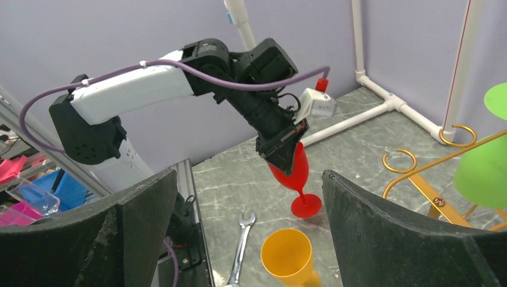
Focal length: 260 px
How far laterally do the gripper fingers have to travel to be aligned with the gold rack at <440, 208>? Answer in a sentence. The lateral shift required before the jaws line up with the gold rack at <440, 208> is 180 mm to the right.
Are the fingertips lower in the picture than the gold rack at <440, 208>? No.
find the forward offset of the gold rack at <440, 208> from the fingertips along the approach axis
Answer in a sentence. In the pointing direction, the distance still to close between the jaws and the gold rack at <440, 208> is 28 mm.
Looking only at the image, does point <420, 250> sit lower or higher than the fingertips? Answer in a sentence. In the image, point <420, 250> appears lower than the fingertips.
